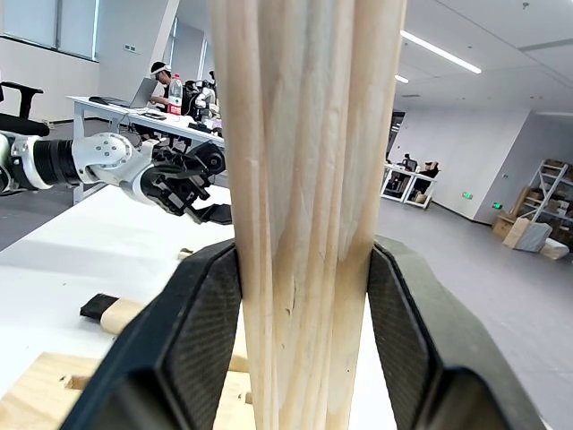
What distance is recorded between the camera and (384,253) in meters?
0.080

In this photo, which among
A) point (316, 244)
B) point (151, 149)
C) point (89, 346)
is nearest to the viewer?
point (316, 244)

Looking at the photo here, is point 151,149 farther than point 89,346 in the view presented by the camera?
Yes

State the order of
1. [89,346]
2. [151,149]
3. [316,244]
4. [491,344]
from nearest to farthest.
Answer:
1. [491,344]
2. [316,244]
3. [89,346]
4. [151,149]

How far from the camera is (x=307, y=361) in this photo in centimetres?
9.8

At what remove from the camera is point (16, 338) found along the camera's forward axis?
0.256 metres

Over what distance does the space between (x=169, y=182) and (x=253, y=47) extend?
302mm

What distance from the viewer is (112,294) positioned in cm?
34.6

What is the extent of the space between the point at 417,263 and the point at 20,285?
43.1 centimetres

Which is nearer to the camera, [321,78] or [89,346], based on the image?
[321,78]

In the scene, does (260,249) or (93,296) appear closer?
(260,249)

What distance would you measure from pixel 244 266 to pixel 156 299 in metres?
0.029

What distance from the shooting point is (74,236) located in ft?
1.394

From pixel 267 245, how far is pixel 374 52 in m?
0.059

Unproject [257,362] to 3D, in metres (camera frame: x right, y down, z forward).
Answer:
(-0.014, 0.049, 0.099)

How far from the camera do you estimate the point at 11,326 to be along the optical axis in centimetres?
26.5

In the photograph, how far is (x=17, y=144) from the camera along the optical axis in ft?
1.098

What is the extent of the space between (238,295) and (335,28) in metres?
0.079

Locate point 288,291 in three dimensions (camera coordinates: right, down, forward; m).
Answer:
(-0.003, 0.020, 0.087)

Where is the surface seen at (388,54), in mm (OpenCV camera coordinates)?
(23, -44, 70)

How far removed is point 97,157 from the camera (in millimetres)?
349

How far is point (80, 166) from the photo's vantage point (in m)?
0.352
